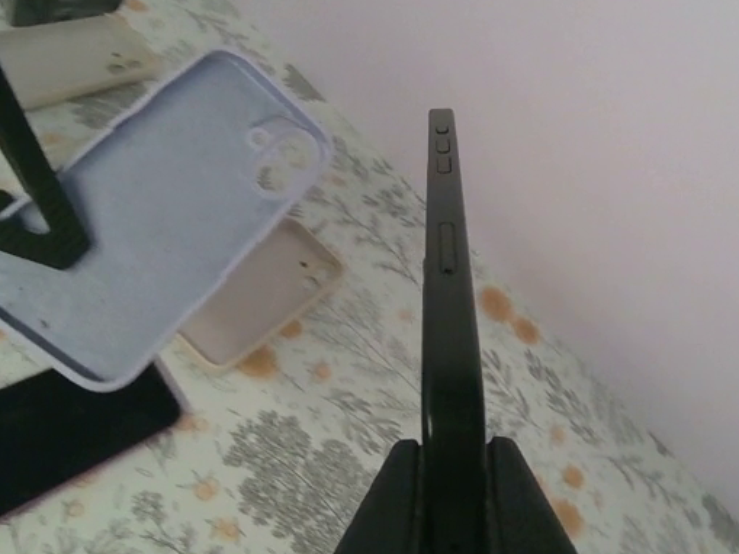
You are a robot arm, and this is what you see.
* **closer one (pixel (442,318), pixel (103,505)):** pixel (442,318)
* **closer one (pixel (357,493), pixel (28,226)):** pixel (28,226)
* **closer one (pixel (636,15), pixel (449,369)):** pixel (449,369)
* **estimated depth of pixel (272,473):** 43.5 cm
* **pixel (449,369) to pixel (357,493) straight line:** 38.7 cm
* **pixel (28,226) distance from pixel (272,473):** 24.3 cm
